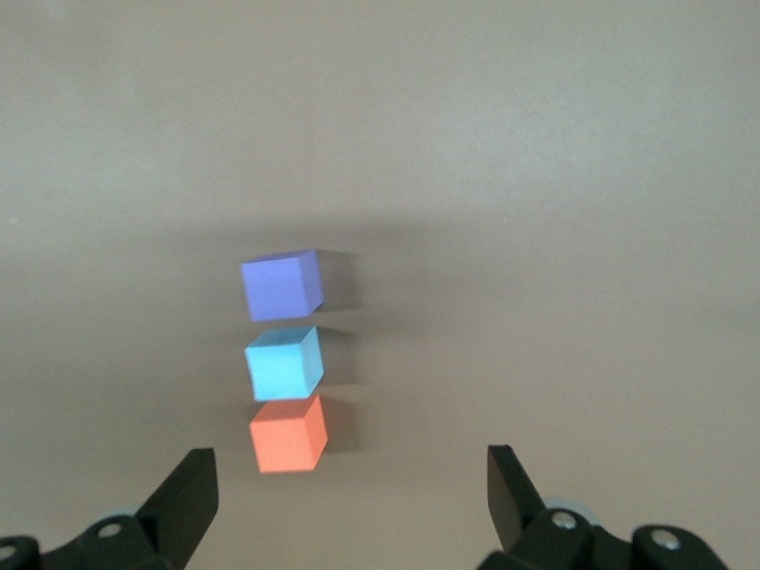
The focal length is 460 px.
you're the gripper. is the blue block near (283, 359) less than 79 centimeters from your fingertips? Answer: yep
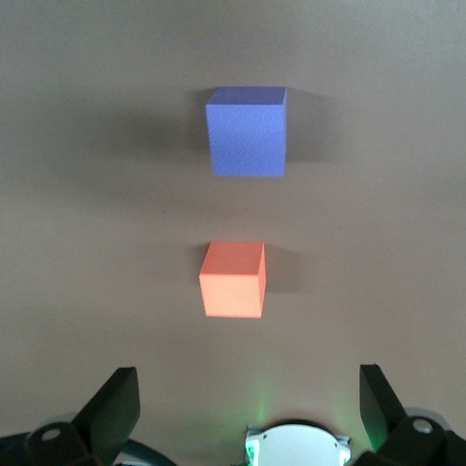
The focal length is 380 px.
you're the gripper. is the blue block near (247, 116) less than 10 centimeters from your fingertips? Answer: nope
